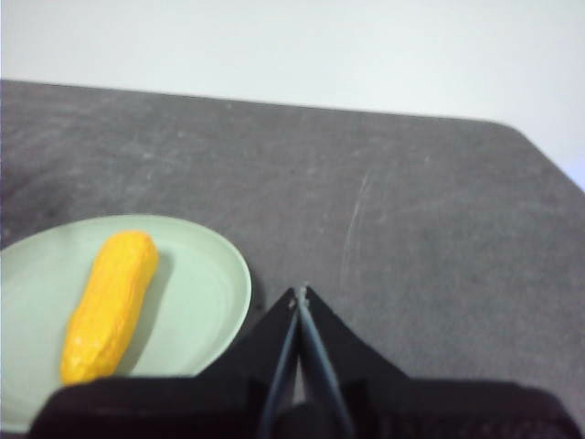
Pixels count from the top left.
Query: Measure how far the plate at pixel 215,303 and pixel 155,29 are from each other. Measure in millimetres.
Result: 596
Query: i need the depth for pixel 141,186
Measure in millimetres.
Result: 465
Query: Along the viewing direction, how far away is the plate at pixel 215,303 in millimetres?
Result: 311
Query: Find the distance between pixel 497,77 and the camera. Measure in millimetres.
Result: 706
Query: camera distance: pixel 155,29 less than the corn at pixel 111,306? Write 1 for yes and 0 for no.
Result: 0
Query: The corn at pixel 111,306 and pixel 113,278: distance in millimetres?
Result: 25
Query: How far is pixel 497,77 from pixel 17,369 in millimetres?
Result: 759
